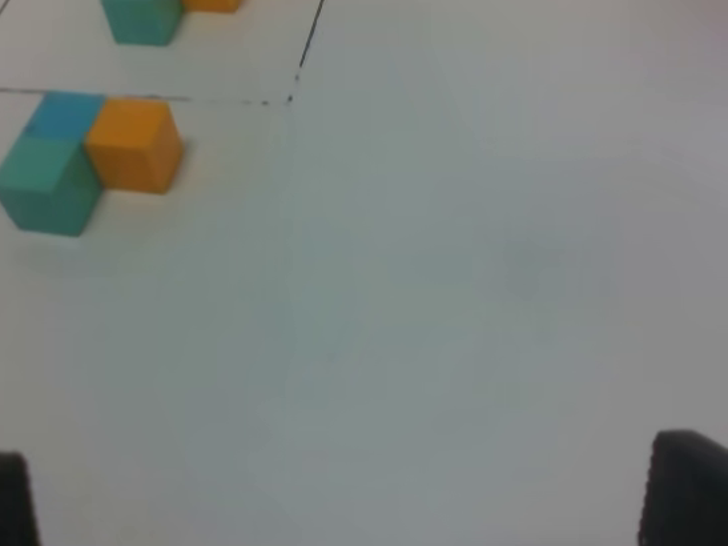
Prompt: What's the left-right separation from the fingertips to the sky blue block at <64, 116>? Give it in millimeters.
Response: left: 129 mm

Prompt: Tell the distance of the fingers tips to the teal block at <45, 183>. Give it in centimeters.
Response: 35.7 cm

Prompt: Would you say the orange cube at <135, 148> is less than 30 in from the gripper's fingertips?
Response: yes

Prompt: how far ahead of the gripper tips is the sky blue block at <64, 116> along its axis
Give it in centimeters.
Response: 37.3 cm

